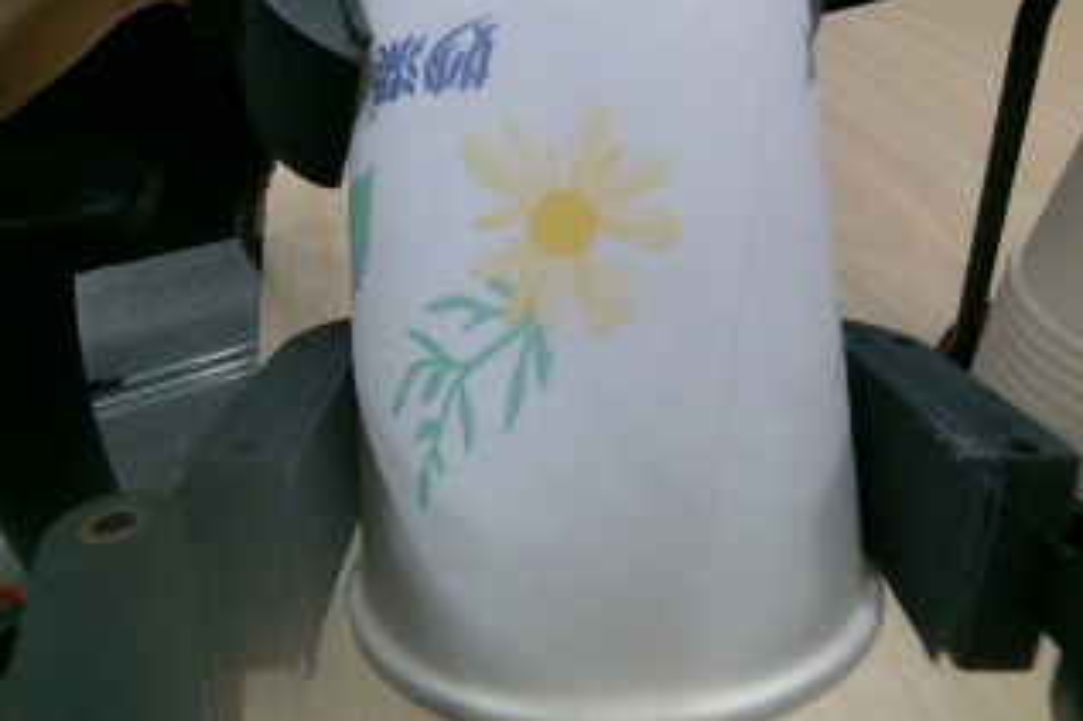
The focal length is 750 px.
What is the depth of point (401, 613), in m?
0.07
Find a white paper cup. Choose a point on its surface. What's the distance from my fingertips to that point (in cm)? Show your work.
Where the fingertips would meet: at (590, 366), depth ≈ 11.2 cm
White paper cup: at (616, 582), depth ≈ 5.9 cm
Forward = object depth - fingertip depth = 5.9 - 11.2 = -5.3 cm
Right of the fingertips ≈ -0.2 cm
Down from the fingertips ≈ 1.4 cm
Total distance = √(forward² + right² + down²) = √((-5.3)² + (-0.2)² + 1.4²) = 5.5 cm
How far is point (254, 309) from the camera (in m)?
1.42
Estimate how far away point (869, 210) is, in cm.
30.5
